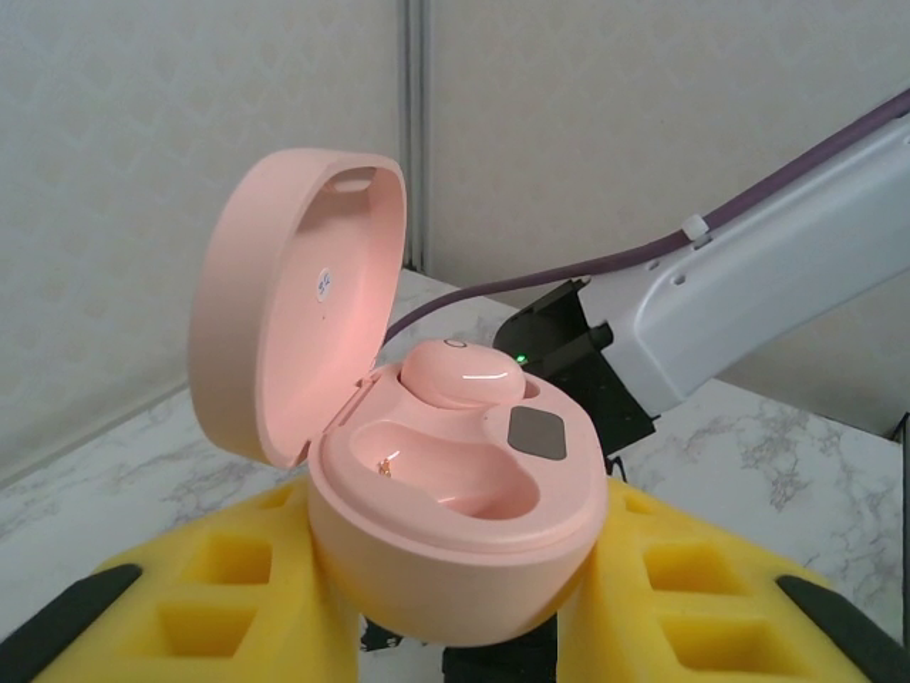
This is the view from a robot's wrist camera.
If the robot picked up the peach-pink charging case at pixel (459, 548) and set it down at the peach-pink earbud, would the object move farther from the camera or closer to the camera?
Farther
In the image, should the peach-pink charging case at pixel (459, 548) move up or down to reach the peach-pink earbud?
Up
